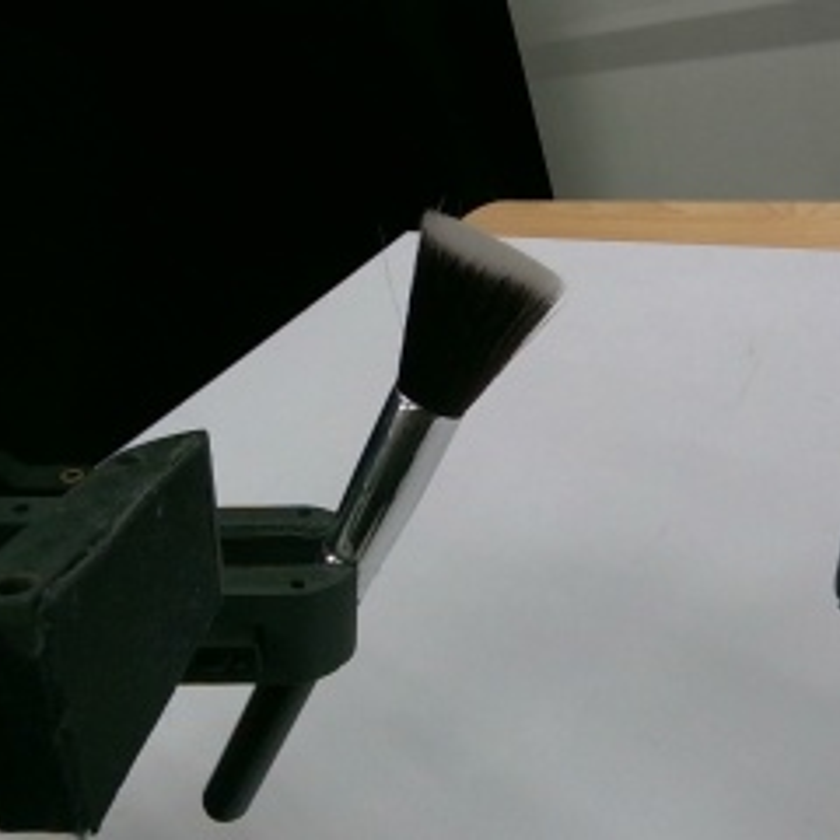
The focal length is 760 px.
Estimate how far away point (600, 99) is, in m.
1.615
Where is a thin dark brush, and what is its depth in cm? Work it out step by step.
Pixel: (484, 292)
Opposite edges: (419, 401), (499, 241)
Apparent size = sqrt((499 - 419)^2 + (401 - 241)^2) = 179 px
Physical size ≈ 3.2 cm
Distance = focal length * physical size / apparent size = 760 * 3.2 / 179 = 13.6 cm
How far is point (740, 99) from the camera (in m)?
1.440
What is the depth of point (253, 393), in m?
0.520
